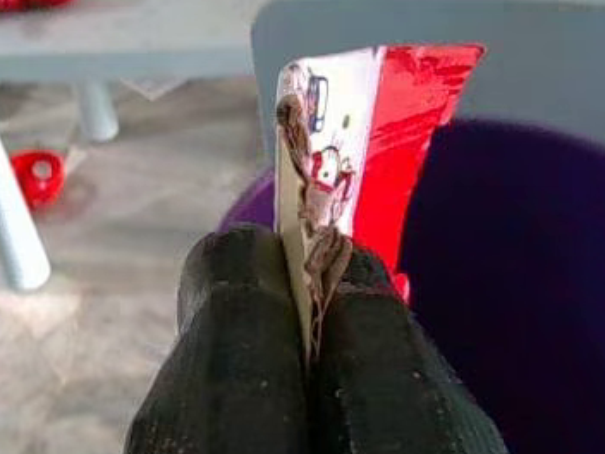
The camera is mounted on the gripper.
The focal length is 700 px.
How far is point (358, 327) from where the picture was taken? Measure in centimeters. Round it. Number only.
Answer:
7
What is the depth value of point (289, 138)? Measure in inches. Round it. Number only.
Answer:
3
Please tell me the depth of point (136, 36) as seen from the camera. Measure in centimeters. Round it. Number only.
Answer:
89
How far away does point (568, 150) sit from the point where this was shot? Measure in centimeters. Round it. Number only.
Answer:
46
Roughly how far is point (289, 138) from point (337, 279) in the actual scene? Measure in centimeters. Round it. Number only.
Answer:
2
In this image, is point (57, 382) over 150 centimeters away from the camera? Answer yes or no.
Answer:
No.
